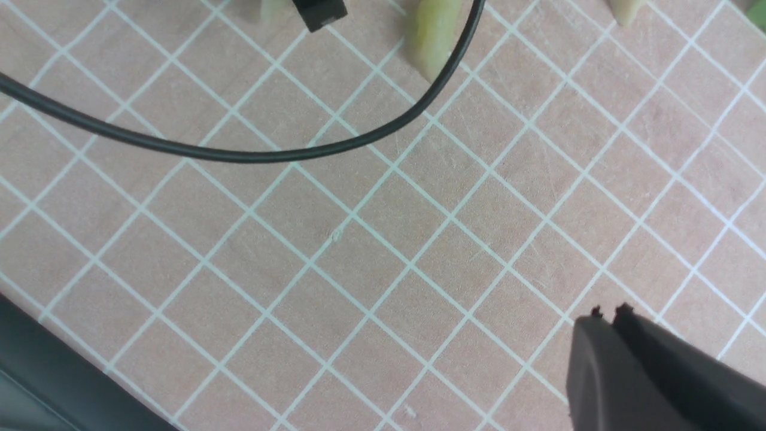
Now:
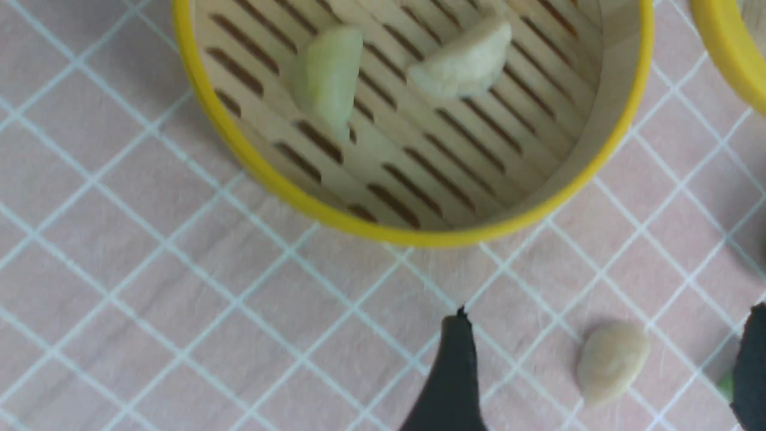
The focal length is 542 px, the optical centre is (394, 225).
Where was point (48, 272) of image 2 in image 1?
out of view
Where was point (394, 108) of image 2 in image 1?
out of view
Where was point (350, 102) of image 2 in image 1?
out of view
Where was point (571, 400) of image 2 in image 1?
[602, 19]
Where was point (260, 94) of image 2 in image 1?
out of view
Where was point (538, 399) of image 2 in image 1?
[572, 17]
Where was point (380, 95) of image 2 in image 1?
out of view
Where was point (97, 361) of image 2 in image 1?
out of view
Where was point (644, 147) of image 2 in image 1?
out of view
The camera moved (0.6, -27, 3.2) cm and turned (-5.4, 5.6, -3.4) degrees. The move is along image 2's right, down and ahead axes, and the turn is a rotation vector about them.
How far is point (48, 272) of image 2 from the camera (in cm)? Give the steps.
In image 1: out of view, so can't triangulate
Depth by eye ≈ 26.9 cm
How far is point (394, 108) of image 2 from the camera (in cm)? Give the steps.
In image 1: out of view, so can't triangulate
Depth by eye ≈ 27.3 cm
